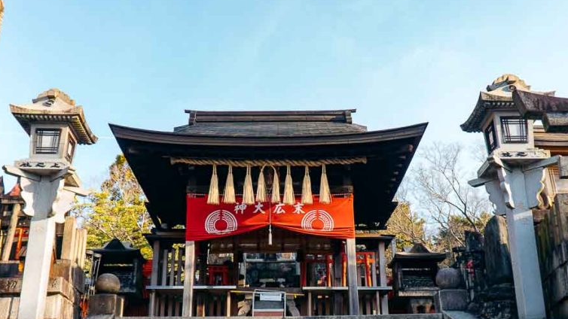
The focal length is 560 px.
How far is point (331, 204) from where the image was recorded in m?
12.6

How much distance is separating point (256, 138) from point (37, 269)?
517cm

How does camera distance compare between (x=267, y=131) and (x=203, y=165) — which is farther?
(x=267, y=131)

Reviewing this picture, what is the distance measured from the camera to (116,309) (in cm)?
918

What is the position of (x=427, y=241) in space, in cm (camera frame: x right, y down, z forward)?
(828, 473, 3222)

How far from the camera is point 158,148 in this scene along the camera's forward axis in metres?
12.2

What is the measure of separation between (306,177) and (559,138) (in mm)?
8755

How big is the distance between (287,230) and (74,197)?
5.21 meters

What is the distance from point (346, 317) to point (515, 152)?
3.87 m

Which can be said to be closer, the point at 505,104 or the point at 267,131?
the point at 505,104

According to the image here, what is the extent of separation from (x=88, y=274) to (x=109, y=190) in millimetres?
11353

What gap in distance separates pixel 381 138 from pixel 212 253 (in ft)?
18.4

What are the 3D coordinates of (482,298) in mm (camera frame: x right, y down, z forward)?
(3382, 2372, 9497)

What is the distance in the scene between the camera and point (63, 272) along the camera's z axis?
1007 cm

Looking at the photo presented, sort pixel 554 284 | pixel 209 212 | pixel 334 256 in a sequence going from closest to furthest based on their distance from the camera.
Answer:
1. pixel 554 284
2. pixel 209 212
3. pixel 334 256

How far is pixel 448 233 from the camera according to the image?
30.2 m

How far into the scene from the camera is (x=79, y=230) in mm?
10628

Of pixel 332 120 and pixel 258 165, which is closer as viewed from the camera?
pixel 258 165

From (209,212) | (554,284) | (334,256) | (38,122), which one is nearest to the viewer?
(554,284)

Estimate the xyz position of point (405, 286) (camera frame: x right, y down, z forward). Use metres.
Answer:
(3.45, 3.61, 15.77)

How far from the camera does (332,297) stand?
12.9m

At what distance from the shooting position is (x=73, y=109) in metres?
10.2

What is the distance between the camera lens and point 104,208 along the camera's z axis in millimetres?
26214
